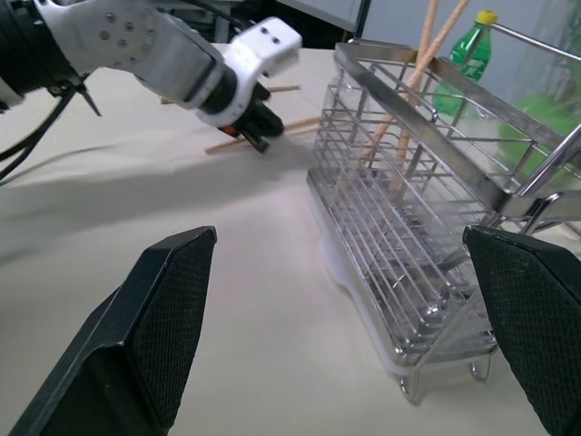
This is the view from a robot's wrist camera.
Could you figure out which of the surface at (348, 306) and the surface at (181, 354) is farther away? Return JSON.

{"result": "surface at (348, 306)"}

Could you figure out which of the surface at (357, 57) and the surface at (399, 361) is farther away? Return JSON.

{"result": "surface at (357, 57)"}

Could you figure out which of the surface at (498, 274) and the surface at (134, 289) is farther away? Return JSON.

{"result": "surface at (498, 274)"}

